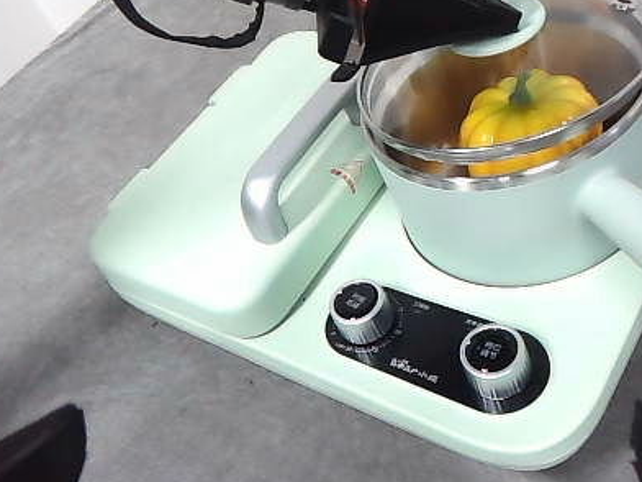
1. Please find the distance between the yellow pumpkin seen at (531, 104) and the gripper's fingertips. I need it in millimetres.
324
